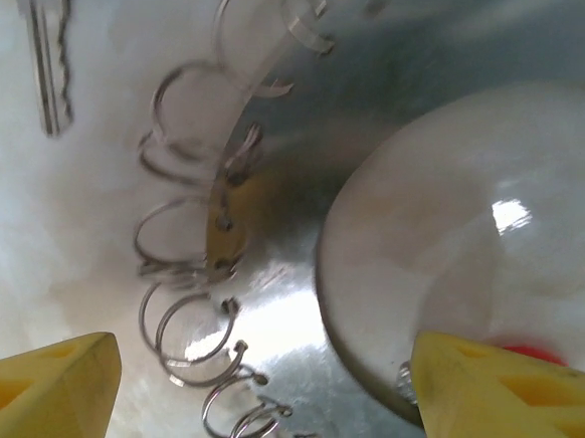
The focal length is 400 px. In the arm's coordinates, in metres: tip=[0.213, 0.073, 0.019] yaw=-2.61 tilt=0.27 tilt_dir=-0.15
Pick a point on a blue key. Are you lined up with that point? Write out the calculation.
Blue key: at (47, 67)
Spot straight below the gripper: (274, 324)
Offset right in the picture ≈ -0.056 m
Offset up in the picture ≈ 0.064 m
Picture right, in the arm's axes = (cos(yaw), sin(yaw)) = (cos(-2.61), sin(-2.61)) = (-0.862, -0.507)
Picture up, in the arm's axes = (-sin(yaw), cos(yaw)) = (0.507, -0.862)
Move = offset right * picture right + offset up * picture up = -0.056 * (-0.862, -0.507) + 0.064 * (0.507, -0.862) = (0.081, -0.027) m
Goal = tip + move = (0.213, 0.073) + (0.081, -0.027) = (0.294, 0.046) m
Distance to move = sqrt(0.081^2 + (-0.027)^2) = 0.085 m
Lined up (within 0.02 m)? 0.085 >= 0.02, so no
